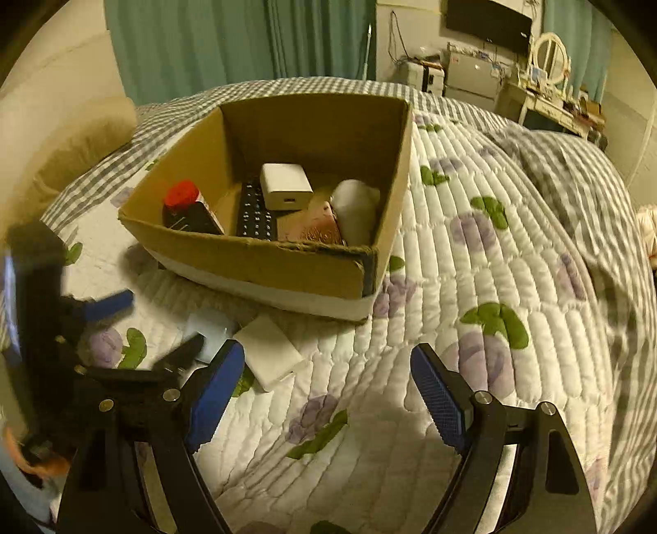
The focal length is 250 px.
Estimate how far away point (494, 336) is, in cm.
11.7
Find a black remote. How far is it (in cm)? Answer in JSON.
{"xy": [255, 214], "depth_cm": 25.2}
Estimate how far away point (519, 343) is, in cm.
10.4
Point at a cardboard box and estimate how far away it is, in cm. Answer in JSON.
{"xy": [263, 259], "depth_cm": 13.4}
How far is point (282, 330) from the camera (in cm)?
20.9
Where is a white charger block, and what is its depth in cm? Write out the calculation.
Location: (286, 187)
Endpoints: (261, 187), (311, 186)
Apparent span = sqrt((311 - 261)^2 + (187 - 186)^2) = 50 px
True span ≈ 5.3 cm
Depth = focal length * true span / apparent span = 250 * 5.3 / 50 = 26.5 cm
